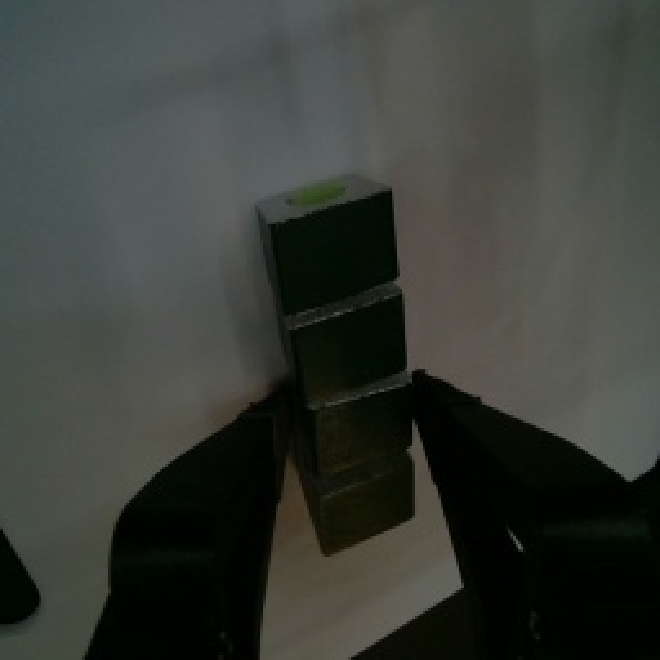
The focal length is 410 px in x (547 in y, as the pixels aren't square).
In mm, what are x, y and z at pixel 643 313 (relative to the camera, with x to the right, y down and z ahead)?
(147, -7, 189)

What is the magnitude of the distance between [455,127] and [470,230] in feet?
0.097

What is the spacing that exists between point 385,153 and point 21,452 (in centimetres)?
14.3

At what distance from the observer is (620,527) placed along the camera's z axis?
0.229 feet

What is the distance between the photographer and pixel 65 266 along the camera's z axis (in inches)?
4.79

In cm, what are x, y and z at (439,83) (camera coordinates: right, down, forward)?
(3.6, -6.3, 13.5)

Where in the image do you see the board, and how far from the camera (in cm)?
(155,155), 12.0 cm

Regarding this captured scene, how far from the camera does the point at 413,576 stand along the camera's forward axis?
0.651 feet

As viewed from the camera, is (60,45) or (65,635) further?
(65,635)

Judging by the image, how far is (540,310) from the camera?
173 mm

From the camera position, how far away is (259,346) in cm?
14.5

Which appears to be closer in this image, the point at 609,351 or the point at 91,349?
the point at 91,349

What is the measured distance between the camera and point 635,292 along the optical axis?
18.4 cm

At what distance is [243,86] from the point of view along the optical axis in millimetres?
121

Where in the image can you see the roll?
(344,362)

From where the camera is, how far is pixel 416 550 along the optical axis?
0.194 metres

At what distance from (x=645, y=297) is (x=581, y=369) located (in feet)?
0.127

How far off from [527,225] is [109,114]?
0.488 feet
